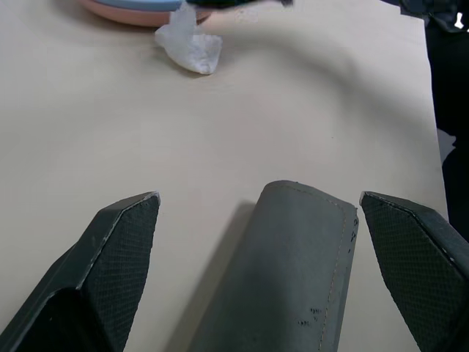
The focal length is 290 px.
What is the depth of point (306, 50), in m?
0.35
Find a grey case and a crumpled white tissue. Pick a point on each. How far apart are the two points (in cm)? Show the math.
Grey case: at (292, 272), depth ≈ 13.5 cm
Crumpled white tissue: at (189, 45), depth ≈ 27.4 cm
Difference across the image ≈ 18.4 cm
Depth difference = 27.4 - 13.5 = 13.9 cm
Straight-line distance = sqrt(difference across the image^2 + depth difference^2) = sqrt(18.4^2 + 13.9^2) = 23.1 cm
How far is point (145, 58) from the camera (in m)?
0.30
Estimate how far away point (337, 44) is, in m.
0.37
